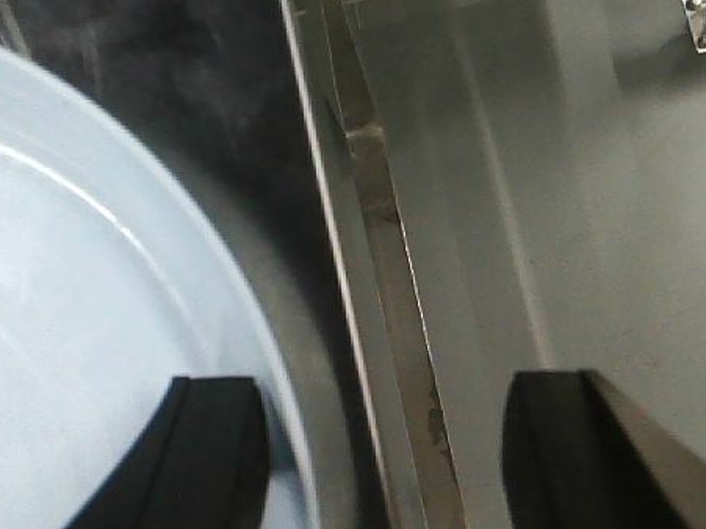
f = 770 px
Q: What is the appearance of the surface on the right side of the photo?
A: It is a smooth, grey, metallic-looking surface.
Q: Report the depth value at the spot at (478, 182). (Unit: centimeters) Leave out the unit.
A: 97.0
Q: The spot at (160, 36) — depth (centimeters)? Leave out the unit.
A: 14.8
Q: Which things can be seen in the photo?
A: A pale round dish, two dark gripper fingers, a grey metallic-looking surface and a dark surface
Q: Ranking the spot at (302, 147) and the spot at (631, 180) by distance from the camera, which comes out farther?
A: spot at (631, 180)
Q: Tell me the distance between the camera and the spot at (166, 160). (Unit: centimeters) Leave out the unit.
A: 15.0
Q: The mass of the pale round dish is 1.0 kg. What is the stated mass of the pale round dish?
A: 1.0 kg
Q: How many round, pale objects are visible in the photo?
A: There is one round, pale object visible.
